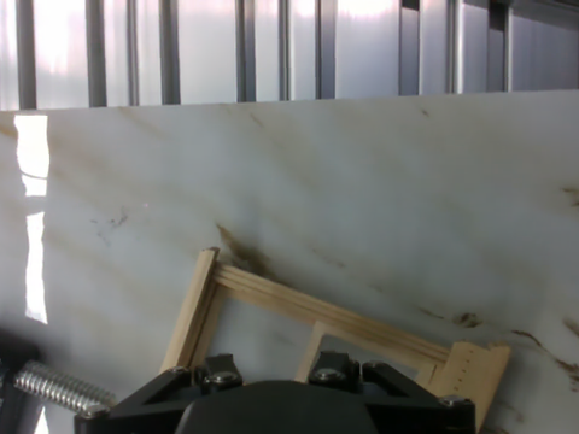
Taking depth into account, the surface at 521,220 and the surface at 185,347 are 17.3 cm apart.
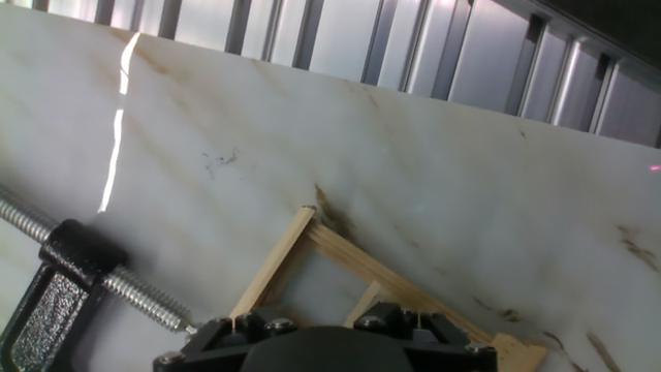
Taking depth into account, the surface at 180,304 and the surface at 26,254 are 10.4 cm apart.
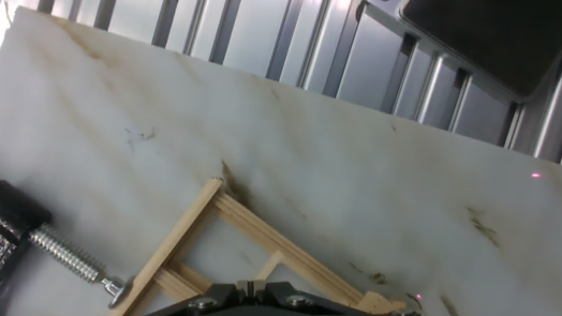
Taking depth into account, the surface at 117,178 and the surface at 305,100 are 13.8 cm apart.
